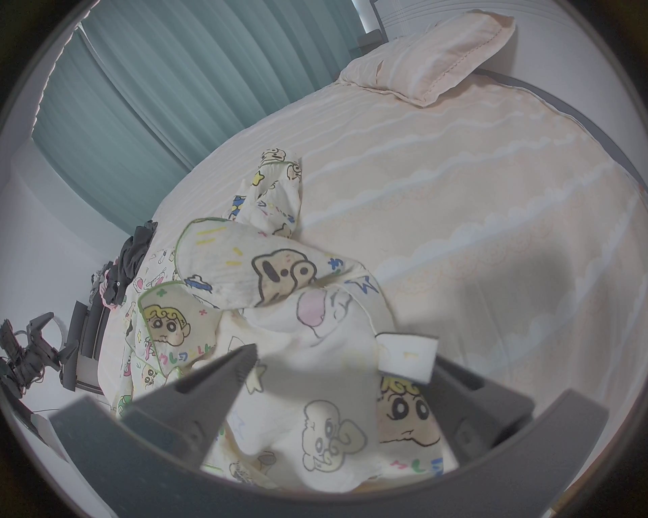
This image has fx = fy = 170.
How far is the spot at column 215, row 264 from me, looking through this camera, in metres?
0.093

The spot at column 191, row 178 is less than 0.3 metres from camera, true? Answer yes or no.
no

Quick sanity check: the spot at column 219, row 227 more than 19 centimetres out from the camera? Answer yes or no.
no

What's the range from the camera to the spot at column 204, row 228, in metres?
0.094

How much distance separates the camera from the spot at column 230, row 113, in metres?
0.972

